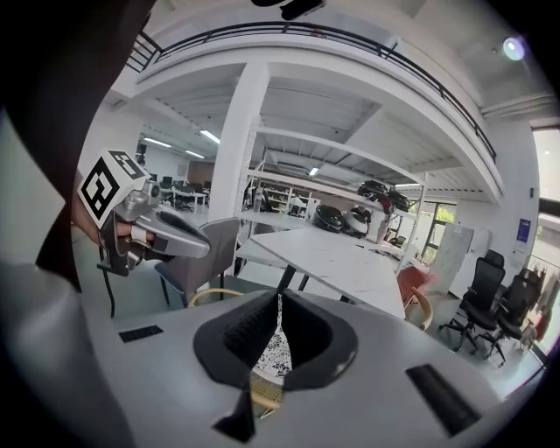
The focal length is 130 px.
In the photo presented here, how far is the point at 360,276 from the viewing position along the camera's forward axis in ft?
1.535

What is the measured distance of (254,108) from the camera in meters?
0.977

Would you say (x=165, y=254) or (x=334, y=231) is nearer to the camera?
(x=165, y=254)

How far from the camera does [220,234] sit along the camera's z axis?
0.602m

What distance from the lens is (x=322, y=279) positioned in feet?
1.342

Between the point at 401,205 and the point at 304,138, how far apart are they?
1200 mm

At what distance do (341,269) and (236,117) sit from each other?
1364mm

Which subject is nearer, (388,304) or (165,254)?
(165,254)

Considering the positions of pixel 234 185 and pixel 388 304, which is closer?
pixel 388 304

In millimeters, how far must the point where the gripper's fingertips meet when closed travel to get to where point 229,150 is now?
1220

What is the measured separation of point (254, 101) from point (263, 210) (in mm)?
1173

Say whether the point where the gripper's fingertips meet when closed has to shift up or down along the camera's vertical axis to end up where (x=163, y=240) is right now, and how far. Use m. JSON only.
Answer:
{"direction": "up", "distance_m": 0.033}

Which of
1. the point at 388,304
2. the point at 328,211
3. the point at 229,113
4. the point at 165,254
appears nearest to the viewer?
the point at 165,254

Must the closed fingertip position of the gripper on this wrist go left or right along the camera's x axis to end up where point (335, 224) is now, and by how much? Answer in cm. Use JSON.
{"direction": "right", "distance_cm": 54.9}

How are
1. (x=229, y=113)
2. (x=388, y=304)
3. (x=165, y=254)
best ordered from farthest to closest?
(x=229, y=113) → (x=388, y=304) → (x=165, y=254)

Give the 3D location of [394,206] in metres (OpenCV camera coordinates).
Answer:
(1.132, -0.171, 1.076)

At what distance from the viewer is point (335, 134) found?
7.655 feet

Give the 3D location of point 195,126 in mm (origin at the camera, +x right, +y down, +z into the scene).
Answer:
(-2265, -2574, 2678)

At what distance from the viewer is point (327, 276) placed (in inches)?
17.10

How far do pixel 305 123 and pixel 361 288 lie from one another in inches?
112.98

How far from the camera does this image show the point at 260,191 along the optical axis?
1441mm

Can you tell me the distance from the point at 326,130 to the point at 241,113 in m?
2.076

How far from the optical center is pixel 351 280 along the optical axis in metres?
0.430

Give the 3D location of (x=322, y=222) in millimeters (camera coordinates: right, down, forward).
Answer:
(425, -5, 1312)

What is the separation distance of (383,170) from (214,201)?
1756mm

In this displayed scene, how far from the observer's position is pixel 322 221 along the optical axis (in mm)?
1304

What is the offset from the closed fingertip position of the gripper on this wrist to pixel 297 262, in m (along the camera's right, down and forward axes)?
(0.072, 0.098, 0.378)
